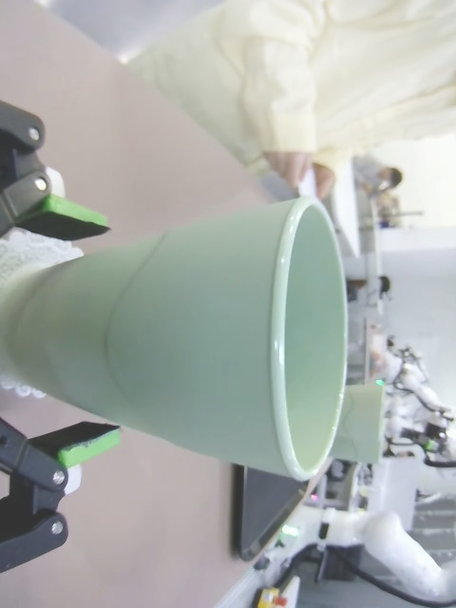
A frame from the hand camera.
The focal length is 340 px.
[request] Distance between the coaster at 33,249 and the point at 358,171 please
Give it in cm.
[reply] 378.9
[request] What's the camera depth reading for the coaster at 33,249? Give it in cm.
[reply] 17.7
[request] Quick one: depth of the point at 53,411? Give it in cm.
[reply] 18.7
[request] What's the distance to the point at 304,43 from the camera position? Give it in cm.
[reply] 38.6
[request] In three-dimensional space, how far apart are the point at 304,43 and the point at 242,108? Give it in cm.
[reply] 14.8
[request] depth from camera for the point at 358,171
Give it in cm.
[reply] 334.3
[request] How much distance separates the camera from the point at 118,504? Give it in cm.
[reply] 22.7
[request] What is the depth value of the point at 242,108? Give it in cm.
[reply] 49.0
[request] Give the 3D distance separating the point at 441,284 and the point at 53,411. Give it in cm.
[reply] 505.8
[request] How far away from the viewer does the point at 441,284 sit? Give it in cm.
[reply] 415.3
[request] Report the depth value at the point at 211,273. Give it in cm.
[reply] 8.3
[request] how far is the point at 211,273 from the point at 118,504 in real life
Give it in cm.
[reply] 22.9
